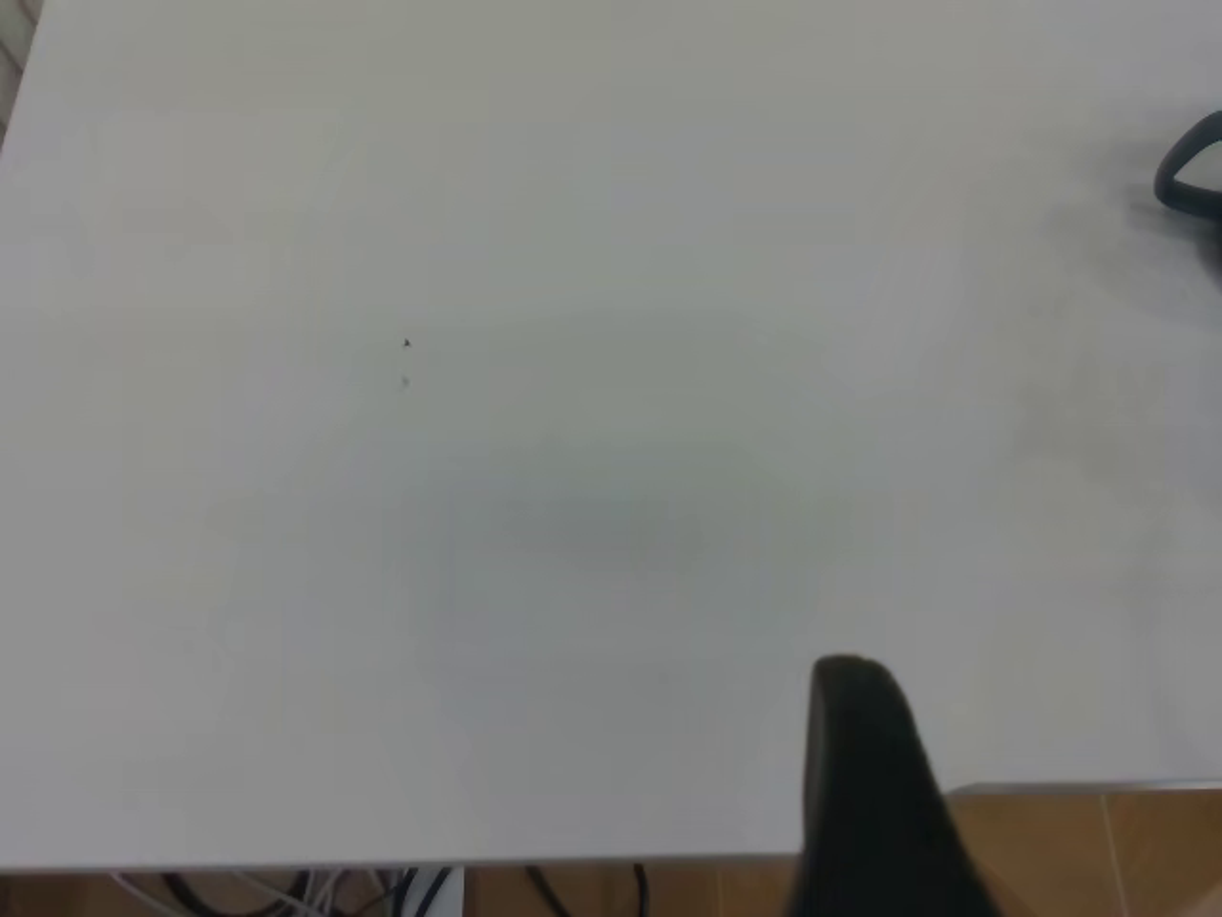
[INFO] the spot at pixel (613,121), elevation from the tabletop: 0 mm
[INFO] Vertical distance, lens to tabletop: 464 mm
